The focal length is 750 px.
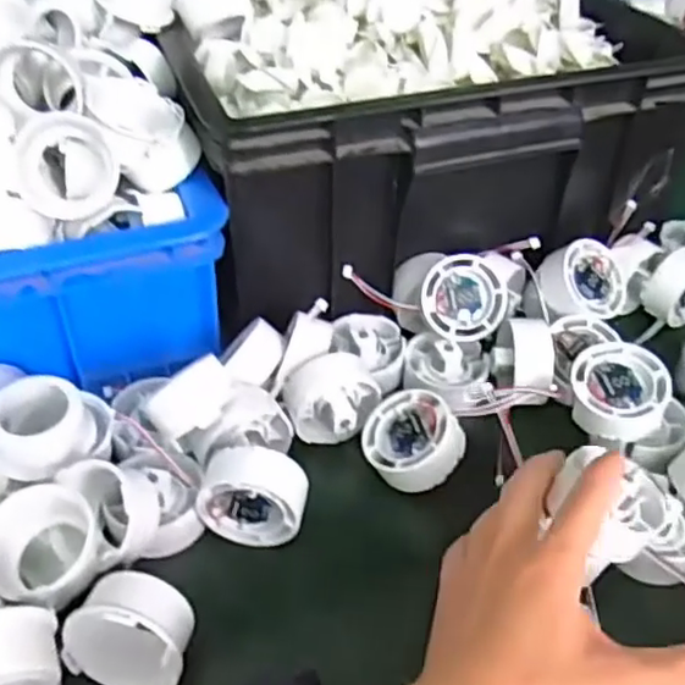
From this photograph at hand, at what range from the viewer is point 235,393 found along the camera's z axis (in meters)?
0.420

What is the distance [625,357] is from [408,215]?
0.596 feet

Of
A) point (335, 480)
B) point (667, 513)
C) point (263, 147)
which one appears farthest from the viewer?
point (335, 480)

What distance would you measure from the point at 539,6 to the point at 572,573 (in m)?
0.416

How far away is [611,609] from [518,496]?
0.326 feet

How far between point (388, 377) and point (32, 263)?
22.2 centimetres

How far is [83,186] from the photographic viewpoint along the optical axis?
0.434 m

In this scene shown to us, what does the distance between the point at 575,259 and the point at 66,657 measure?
1.216ft

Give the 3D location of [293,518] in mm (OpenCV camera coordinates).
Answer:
(-25, 90, 389)

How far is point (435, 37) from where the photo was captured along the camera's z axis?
1.583ft

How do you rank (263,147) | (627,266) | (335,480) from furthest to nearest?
(627,266) > (335,480) > (263,147)

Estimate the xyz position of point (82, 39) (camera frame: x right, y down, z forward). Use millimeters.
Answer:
(-171, -199, 496)

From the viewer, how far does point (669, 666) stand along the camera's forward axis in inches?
11.21

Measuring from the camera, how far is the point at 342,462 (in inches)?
18.65

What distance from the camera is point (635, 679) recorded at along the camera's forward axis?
285mm

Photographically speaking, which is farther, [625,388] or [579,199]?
[579,199]

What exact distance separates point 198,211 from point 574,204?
28.0 centimetres

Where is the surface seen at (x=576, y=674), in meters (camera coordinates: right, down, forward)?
(0.089, 0.125, 0.285)

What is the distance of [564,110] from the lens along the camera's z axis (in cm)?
46.5

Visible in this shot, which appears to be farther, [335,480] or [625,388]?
[335,480]

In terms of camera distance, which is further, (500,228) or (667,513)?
(500,228)

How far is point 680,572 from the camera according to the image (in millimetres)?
373

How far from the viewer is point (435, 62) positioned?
19.02 inches
